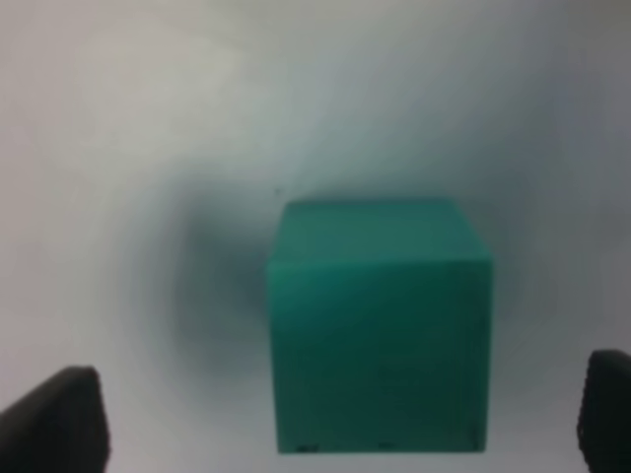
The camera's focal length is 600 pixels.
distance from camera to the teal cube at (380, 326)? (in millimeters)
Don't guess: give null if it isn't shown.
105 mm.
